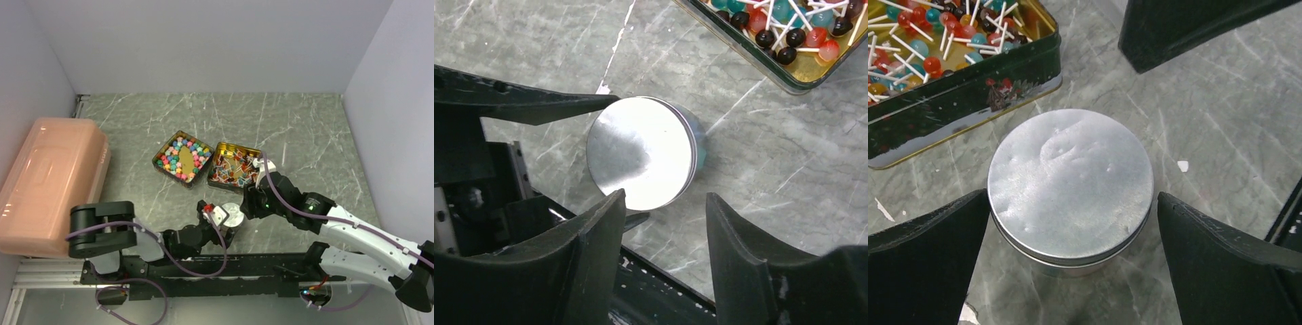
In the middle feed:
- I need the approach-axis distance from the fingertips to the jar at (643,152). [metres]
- Approximately 0.057 meters
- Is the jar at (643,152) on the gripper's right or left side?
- Left
